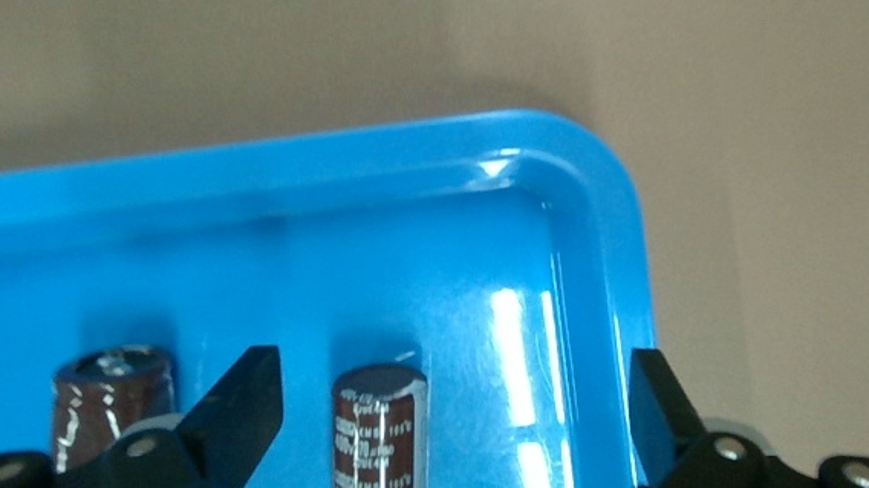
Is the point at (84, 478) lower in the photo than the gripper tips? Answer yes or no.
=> yes
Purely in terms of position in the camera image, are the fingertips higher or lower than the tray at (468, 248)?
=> lower
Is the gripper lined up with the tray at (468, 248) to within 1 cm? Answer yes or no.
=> no
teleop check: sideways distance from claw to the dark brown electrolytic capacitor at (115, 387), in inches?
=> left 3.9 in
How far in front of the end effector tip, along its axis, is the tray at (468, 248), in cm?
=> about 3.9 cm
